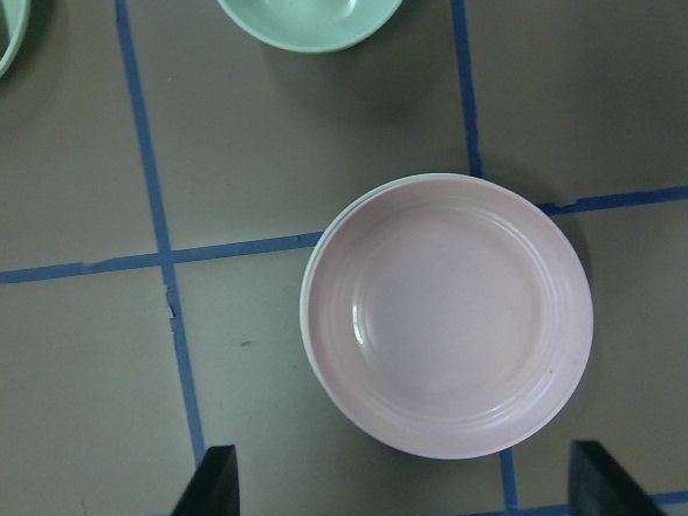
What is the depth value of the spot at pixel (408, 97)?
41.7 centimeters

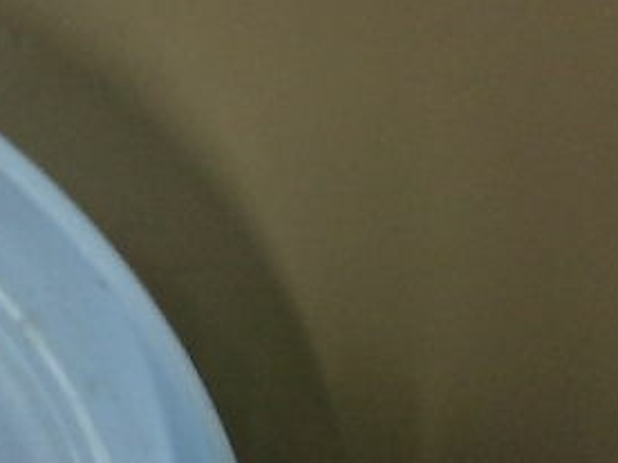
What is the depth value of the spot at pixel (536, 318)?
15.5 centimeters

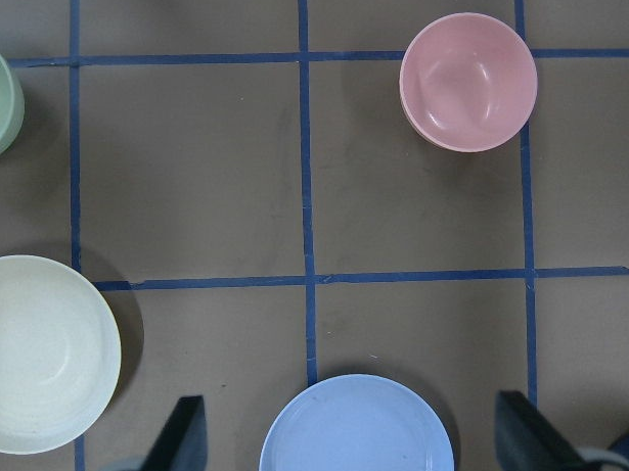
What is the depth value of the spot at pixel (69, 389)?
49.3 centimeters

